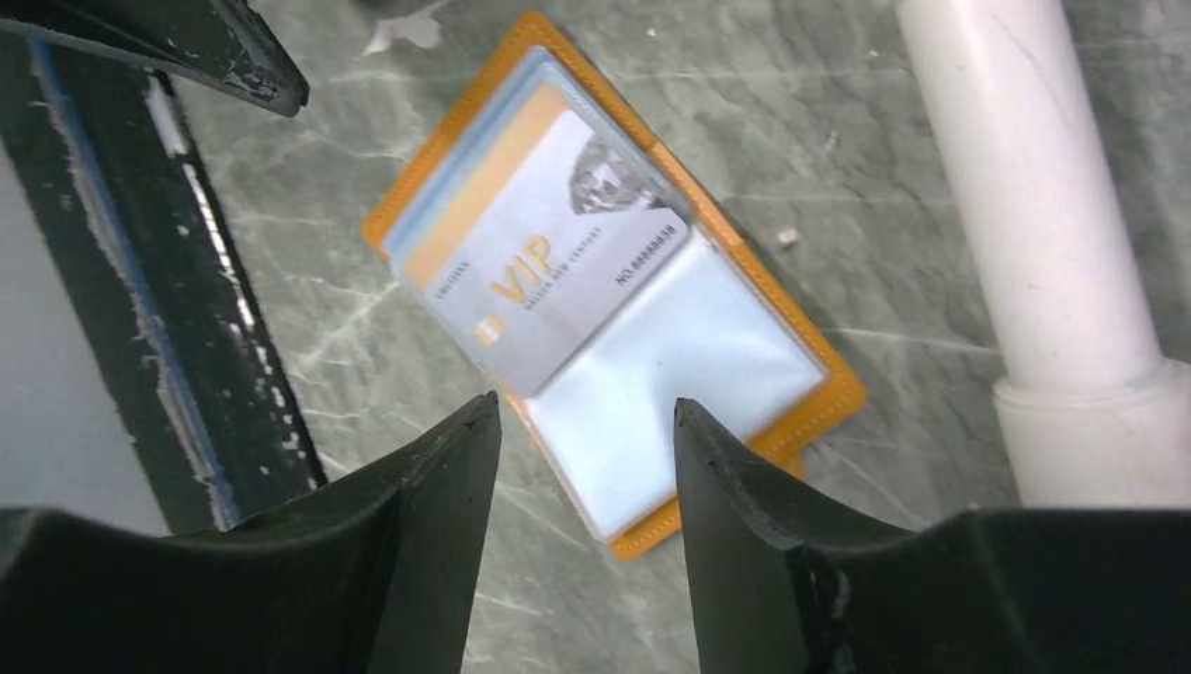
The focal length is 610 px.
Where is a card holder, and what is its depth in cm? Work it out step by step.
Position in the image: (559, 242)
Edge pixels: (496, 381), (714, 203)
Span in the image = √((714 − 496)² + (381 − 203)²) = 281 px
Actual span ≈ 9.7 cm
Distance = focal length × actual span / span in the image = 610 × 9.7 / 281 = 21.1 cm
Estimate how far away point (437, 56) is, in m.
0.215
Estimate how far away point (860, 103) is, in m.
0.170
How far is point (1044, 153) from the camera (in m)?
0.109
